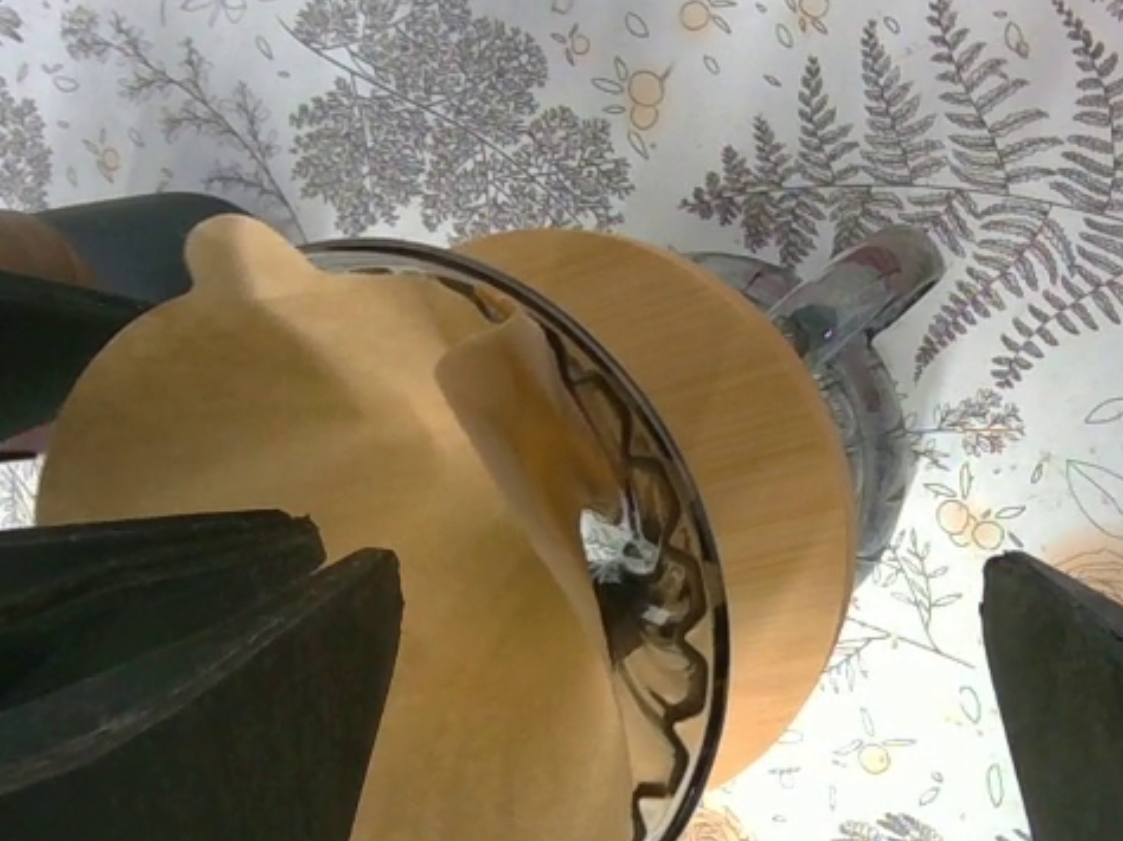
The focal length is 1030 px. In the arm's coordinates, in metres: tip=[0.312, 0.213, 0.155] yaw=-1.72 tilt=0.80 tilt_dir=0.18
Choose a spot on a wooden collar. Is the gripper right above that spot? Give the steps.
Wooden collar: pixel (759, 463)
Spot straight below the gripper: (689, 576)
Error right in the image ≈ -0.002 m
Error up in the image ≈ 0.011 m
Image right, in the arm's axes = (cos(yaw), sin(yaw)) = (cos(-1.72), sin(-1.72)) = (-0.149, -0.989)
Image up, in the arm's axes = (-sin(yaw), cos(yaw)) = (0.989, -0.149)
Move = error right × image right + error up × image up = -0.002 × (-0.149, -0.989) + 0.011 × (0.989, -0.149) = (0.011, 0.000) m
Goal = tip + move = (0.312, 0.213) + (0.011, 0.000) = (0.323, 0.213) m
Distance to move = √(0.011² + 0.000²) = 0.011 m
Lined up (within 0.02 m)? 0.011 < 0.02, so yes
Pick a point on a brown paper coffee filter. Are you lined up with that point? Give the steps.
Brown paper coffee filter: pixel (321, 439)
Spot straight below the gripper: (689, 576)
Error right in the image ≈ -0.047 m
Error up in the image ≈ 0.020 m
Image right, in the arm's axes = (cos(yaw), sin(yaw)) = (cos(-1.72), sin(-1.72)) = (-0.149, -0.989)
Image up, in the arm's axes = (-sin(yaw), cos(yaw)) = (0.989, -0.149)
Move = error right × image right + error up × image up = -0.047 × (-0.149, -0.989) + 0.020 × (0.989, -0.149) = (0.027, 0.044) m
Goal = tip + move = (0.312, 0.213) + (0.027, 0.044) = (0.339, 0.257) m
Distance to move = √(0.027² + 0.044²) = 0.052 m
Lined up (within 0.02 m)? 0.052 ≥ 0.02, so no
